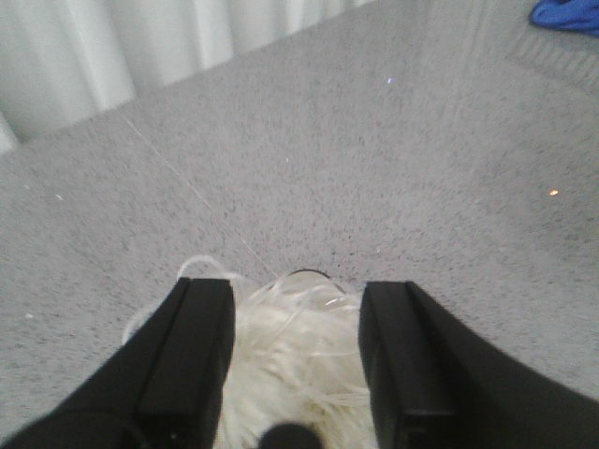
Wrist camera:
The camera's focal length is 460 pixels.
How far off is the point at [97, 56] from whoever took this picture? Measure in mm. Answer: That's 471 mm.
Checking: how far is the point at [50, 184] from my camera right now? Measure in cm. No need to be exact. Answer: The depth is 42 cm.
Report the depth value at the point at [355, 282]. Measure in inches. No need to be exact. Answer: It's about 14 in away.
